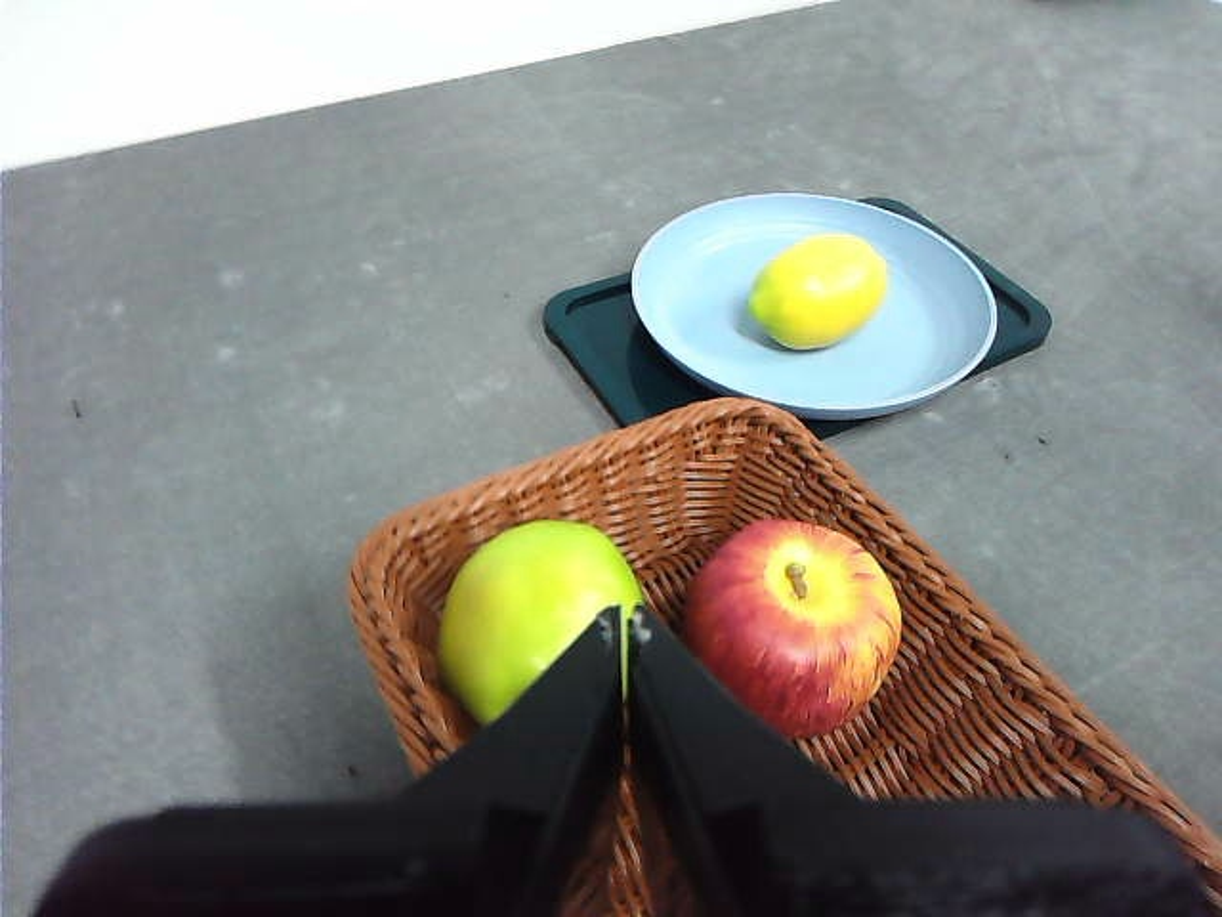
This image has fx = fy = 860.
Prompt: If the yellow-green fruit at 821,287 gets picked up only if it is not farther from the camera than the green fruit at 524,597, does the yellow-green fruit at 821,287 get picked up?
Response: No

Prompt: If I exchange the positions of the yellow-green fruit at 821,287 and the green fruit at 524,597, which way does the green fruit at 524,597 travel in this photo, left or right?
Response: Right

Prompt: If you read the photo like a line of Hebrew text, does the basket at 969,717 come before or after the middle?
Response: Before

